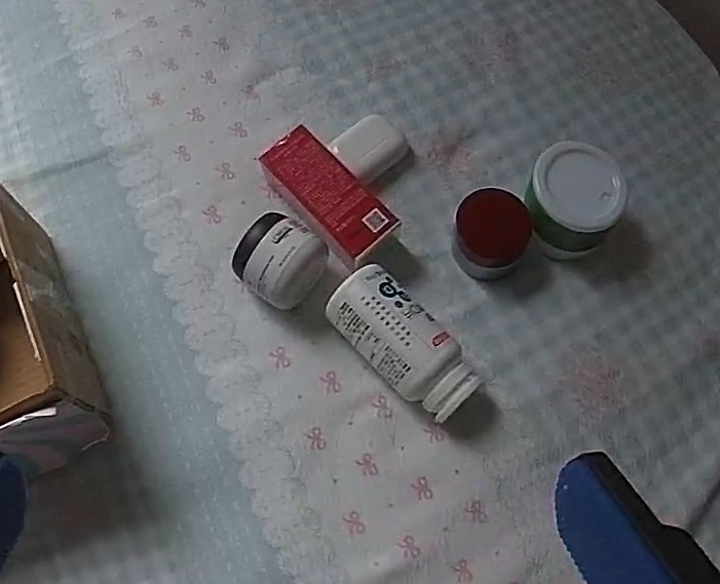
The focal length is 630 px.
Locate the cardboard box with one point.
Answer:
(54, 298)

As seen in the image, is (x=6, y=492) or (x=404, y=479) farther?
(x=404, y=479)

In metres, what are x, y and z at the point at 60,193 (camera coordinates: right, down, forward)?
(-0.243, -0.081, 0.467)

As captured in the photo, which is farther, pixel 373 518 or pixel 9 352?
pixel 9 352

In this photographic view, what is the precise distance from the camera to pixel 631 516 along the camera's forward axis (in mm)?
90

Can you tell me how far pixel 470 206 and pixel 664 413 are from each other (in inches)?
7.82

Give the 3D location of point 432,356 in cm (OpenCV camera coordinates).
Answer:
(4.5, 3.9, 38.1)

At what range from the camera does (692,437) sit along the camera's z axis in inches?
15.39

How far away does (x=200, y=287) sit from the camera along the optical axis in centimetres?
44.5

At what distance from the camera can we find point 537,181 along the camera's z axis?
0.409 meters

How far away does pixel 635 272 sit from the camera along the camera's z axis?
1.429ft

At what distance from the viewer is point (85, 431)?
0.371m

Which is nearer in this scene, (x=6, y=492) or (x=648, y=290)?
(x=6, y=492)

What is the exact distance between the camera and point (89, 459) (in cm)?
39.9

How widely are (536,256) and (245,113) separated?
253 mm

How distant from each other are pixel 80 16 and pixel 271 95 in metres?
0.226

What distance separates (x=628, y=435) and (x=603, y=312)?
0.290ft

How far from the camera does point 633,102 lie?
487mm
